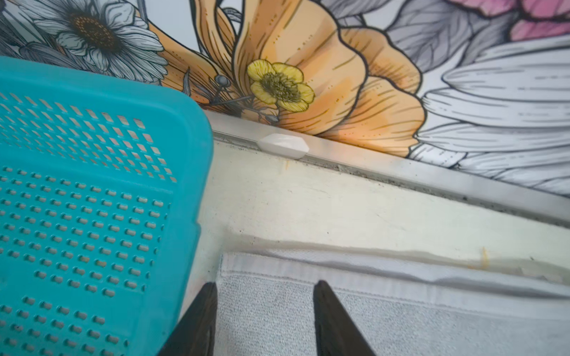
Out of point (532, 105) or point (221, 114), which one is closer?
point (532, 105)

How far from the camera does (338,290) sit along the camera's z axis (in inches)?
8.02

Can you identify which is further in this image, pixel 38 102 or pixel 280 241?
pixel 280 241

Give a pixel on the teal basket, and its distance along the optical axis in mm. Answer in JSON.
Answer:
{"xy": [63, 214], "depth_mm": 201}

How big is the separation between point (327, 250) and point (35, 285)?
242 mm

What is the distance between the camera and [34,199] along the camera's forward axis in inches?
7.92

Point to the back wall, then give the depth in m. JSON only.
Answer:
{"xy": [487, 103], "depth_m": 0.171}

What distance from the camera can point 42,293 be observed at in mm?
185

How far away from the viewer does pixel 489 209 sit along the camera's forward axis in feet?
0.760

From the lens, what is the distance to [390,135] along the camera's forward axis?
0.230 metres

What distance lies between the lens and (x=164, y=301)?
4.02 inches

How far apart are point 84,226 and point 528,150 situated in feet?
1.233

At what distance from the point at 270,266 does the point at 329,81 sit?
147 millimetres

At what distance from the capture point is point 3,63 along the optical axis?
124mm

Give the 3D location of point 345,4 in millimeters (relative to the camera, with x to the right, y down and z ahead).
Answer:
(33, -89, 127)

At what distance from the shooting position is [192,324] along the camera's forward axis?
7.2 centimetres

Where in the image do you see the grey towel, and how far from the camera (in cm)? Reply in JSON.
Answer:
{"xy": [413, 343], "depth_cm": 19.9}

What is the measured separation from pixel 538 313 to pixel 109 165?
0.366 meters

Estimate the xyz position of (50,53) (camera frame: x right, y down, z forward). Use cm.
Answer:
(-25.2, -12.5, 22.9)
